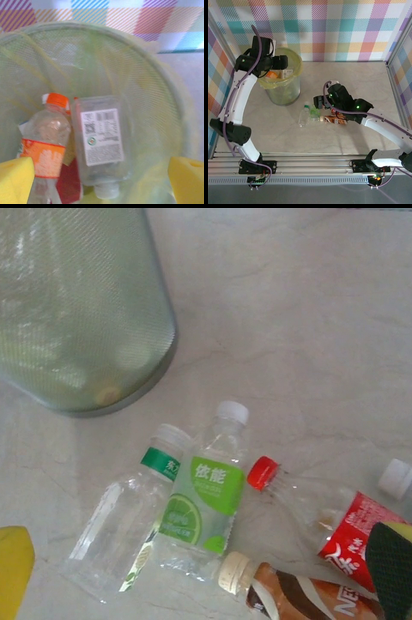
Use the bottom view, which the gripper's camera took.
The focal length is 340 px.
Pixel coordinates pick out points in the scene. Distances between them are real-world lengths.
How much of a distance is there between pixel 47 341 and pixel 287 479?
0.233 m

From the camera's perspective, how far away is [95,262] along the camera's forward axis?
24.3 cm

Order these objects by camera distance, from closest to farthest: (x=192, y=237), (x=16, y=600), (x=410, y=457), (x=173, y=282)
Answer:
(x=16, y=600) → (x=410, y=457) → (x=173, y=282) → (x=192, y=237)

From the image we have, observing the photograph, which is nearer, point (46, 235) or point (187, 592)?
point (46, 235)

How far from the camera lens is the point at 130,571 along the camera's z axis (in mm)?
283

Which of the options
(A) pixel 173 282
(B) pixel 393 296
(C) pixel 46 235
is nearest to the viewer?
(C) pixel 46 235

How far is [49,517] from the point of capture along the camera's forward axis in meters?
0.358

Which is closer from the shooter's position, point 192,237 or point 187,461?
point 187,461

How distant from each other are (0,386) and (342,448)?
1.437 feet

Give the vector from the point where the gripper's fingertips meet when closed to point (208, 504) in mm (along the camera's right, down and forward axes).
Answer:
(4, 40, 187)

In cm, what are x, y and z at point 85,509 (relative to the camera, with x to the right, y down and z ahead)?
(-12.9, 10.2, 35.4)

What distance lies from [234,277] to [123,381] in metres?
0.219

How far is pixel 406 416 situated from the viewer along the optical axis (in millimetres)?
339

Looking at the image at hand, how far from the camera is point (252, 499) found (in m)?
0.331

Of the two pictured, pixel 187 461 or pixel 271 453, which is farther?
pixel 271 453

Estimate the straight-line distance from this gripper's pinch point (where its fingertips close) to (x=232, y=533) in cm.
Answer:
24.3

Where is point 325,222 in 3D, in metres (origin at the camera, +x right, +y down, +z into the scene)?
(0.166, -0.265, 0.470)

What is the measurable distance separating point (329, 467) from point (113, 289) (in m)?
0.255

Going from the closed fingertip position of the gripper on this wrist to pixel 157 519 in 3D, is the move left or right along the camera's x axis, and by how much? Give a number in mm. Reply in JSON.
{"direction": "left", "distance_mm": 42}

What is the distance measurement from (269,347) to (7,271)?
28.0 cm

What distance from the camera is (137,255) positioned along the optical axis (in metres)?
0.283

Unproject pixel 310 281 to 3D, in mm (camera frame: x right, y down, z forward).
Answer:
(132, -169, 432)

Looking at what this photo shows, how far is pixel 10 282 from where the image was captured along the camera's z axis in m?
0.209

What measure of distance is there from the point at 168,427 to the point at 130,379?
76 millimetres

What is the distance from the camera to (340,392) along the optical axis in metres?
0.362

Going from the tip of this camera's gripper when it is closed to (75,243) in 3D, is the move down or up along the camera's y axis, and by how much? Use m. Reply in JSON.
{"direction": "up", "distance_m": 0.149}

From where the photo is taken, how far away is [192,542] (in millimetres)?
269
